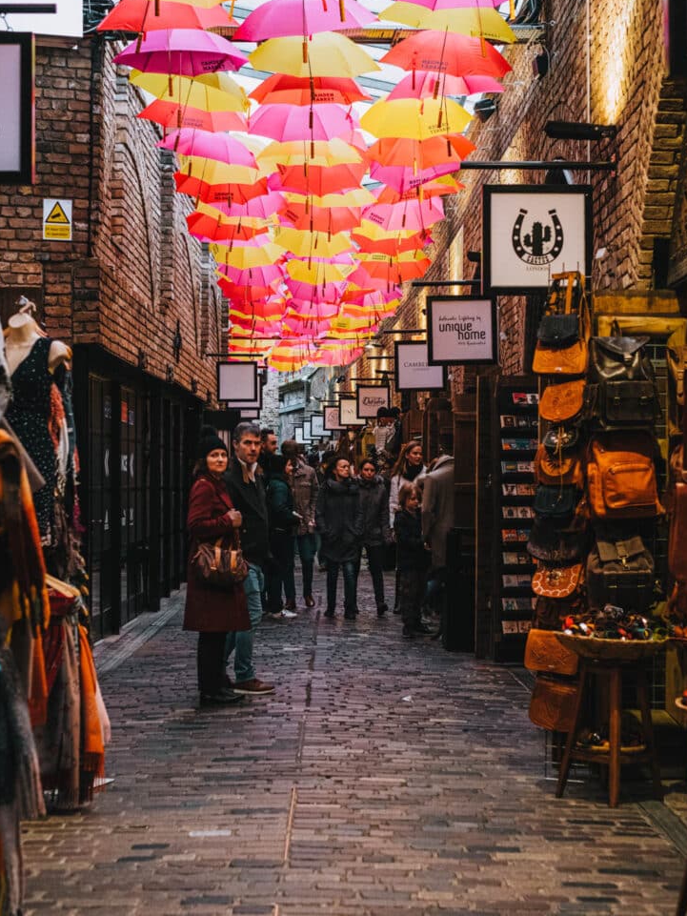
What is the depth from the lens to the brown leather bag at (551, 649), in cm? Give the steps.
Edge pixels: (523, 655), (577, 656)
Real size across the view: about 27.6 cm
Size in pixels = sqrt((577 - 523)^2 + (656 - 655)^2) = 54 px
Focal length: about 1130 px
Depth = focal length * real size / size in pixels = 1130 * 27.6 / 54 = 577.6 cm
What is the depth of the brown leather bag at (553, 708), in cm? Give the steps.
Edge pixels: (553, 677), (553, 732)
Real size across the view: about 28.6 cm
Size in pixels = 732 - 677 = 55 px
Depth = focal length * real size / size in pixels = 1130 * 28.6 / 55 = 587.6 cm
